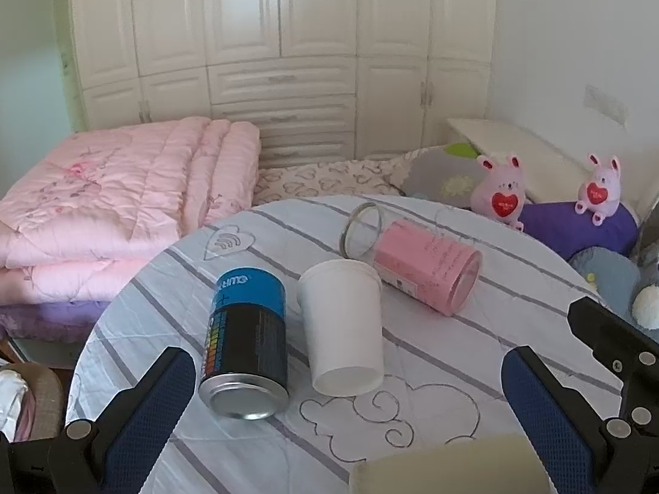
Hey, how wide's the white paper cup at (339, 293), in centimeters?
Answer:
My estimate is 5.6 cm.
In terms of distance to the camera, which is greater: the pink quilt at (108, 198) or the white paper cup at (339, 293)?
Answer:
Farther: the pink quilt
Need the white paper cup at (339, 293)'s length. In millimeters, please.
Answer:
Around 106 mm long.
